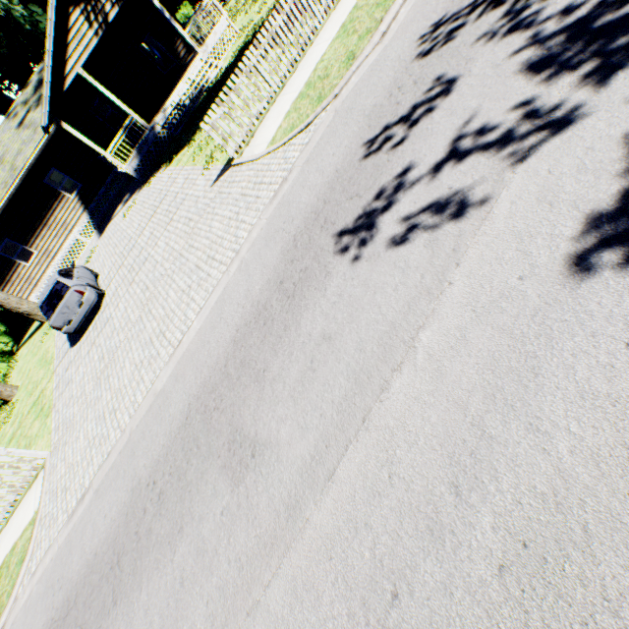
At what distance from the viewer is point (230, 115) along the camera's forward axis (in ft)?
28.9

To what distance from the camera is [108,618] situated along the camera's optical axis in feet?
15.2

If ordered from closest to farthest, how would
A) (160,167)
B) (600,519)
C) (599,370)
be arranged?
(600,519)
(599,370)
(160,167)

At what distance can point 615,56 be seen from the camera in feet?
10.8

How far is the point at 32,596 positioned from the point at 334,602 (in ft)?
24.4

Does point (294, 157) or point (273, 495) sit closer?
point (273, 495)

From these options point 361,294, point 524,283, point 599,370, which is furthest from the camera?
point 361,294

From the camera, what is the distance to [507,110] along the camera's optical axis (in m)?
3.87

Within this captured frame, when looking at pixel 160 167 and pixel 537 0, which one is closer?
pixel 537 0

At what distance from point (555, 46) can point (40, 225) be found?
25.2m

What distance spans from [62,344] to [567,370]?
17.4m

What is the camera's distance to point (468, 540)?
244 cm

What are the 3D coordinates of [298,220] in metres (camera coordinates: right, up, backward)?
(-0.30, 1.74, -5.83)

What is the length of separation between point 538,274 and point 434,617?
2.94 metres

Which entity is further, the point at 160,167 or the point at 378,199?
the point at 160,167

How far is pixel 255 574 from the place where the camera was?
11.3ft

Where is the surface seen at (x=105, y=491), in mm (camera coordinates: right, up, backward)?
(-4106, -3488, -6184)

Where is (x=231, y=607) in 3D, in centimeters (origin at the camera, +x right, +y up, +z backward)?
(-91, -323, -346)

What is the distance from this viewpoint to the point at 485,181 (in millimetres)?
3662

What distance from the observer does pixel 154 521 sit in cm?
488

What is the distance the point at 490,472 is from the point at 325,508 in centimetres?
167

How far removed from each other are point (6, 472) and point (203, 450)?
7.87 meters

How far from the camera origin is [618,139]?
2941 mm
